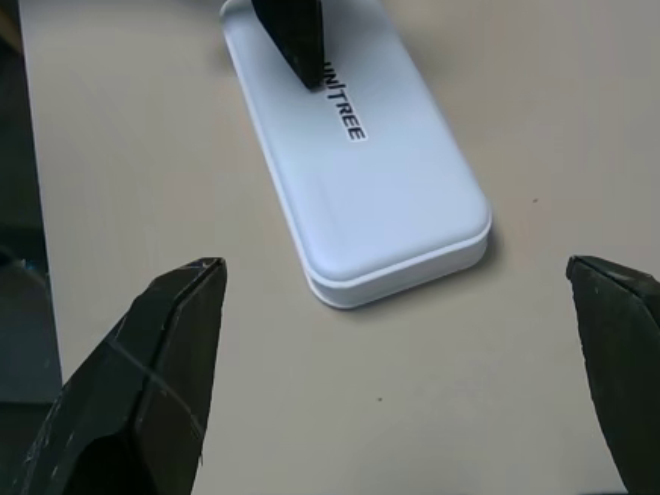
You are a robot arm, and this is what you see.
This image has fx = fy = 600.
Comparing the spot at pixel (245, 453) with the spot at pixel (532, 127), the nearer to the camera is the spot at pixel (245, 453).
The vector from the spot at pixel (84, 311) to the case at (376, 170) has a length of 148 mm.
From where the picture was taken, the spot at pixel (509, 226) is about 274 mm away.
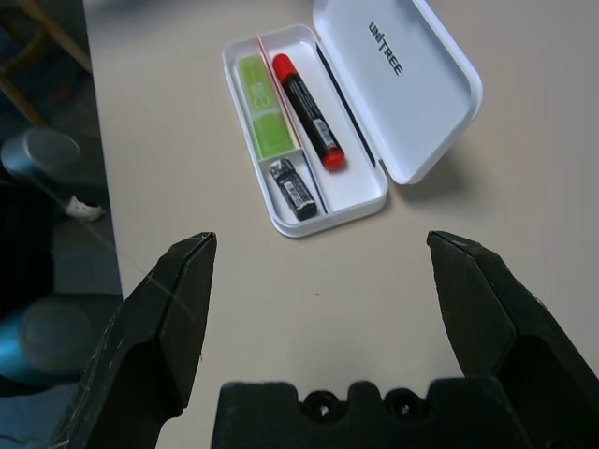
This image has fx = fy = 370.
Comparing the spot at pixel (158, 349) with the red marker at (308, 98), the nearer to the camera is the spot at pixel (158, 349).
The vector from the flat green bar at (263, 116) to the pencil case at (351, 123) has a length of 69 mm.
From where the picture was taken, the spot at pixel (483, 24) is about 339 mm away.
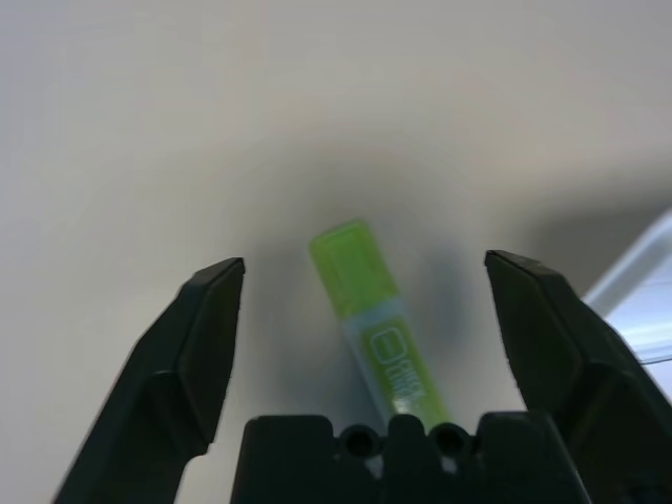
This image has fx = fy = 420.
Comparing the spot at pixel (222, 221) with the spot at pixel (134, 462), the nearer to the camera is the spot at pixel (134, 462).
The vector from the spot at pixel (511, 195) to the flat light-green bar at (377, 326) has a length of 80 mm.
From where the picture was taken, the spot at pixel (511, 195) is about 174 mm away.
